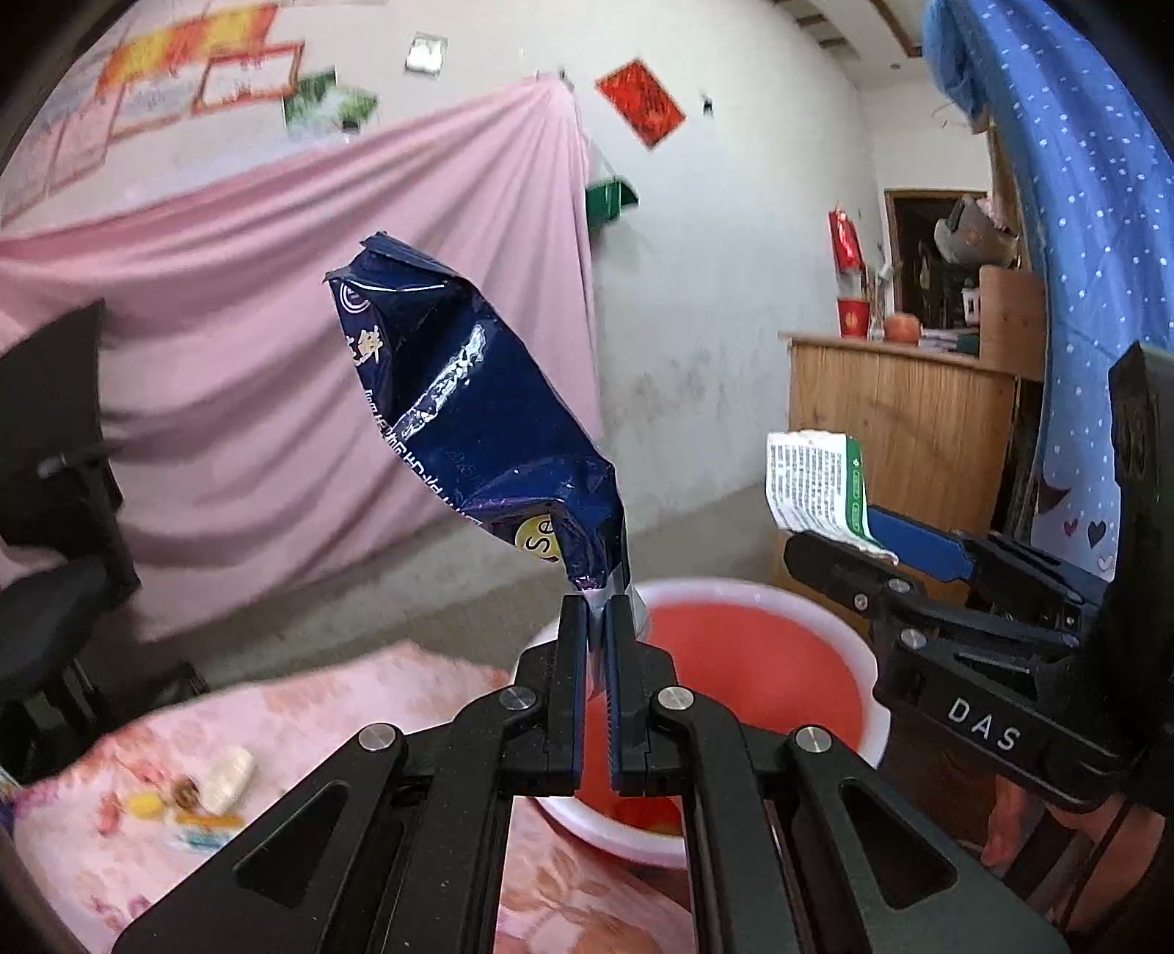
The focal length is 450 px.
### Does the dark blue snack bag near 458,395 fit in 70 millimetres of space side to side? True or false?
true

